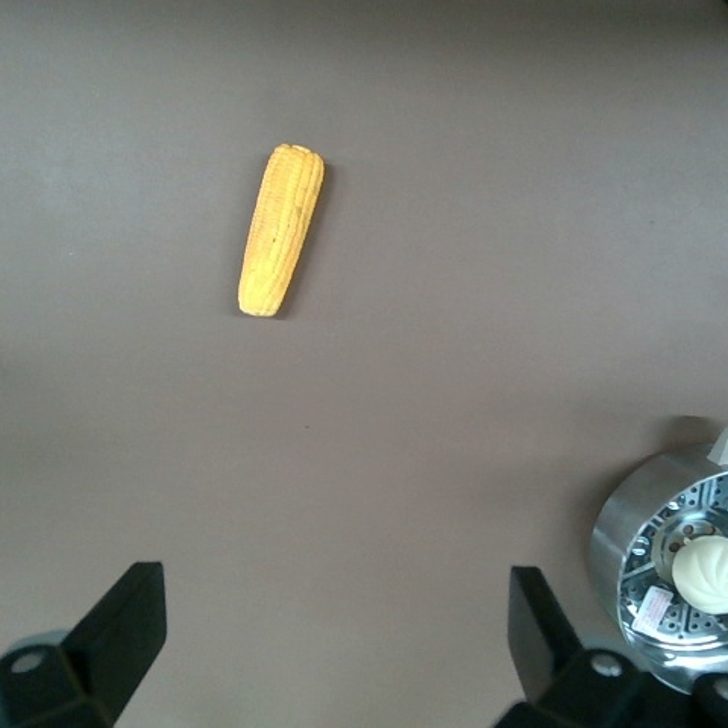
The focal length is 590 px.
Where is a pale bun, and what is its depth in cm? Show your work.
Pixel: (712, 574)
Edges: (715, 536), (715, 615)
Span in the image = 615 - 536 = 79 px
Actual span ≈ 7.7 cm
Distance from the camera = focal length × actual span / span in the image = 590 × 7.7 / 79 = 57.5 cm
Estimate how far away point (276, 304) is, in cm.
54.6
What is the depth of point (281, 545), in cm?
61.8
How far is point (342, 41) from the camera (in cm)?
53.6
